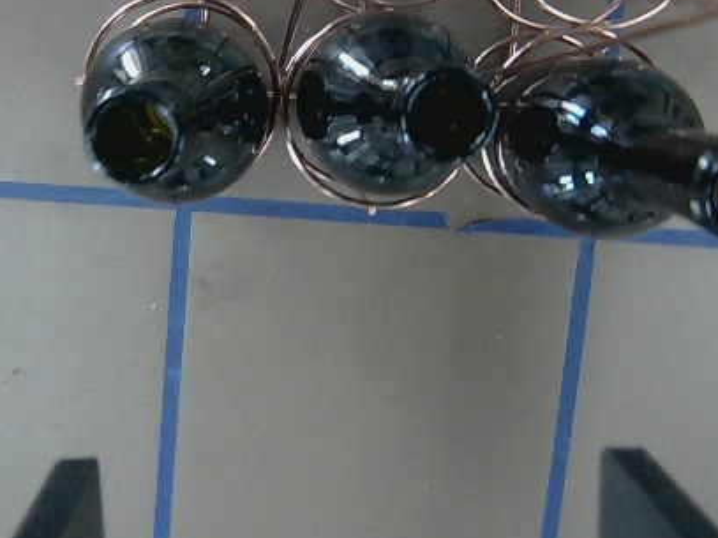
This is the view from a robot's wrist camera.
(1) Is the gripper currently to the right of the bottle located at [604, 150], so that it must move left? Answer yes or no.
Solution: No.
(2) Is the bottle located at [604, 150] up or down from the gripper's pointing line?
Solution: Up.
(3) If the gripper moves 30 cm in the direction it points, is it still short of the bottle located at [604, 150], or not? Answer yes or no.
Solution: No.
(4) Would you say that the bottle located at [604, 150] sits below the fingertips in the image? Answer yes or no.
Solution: No.
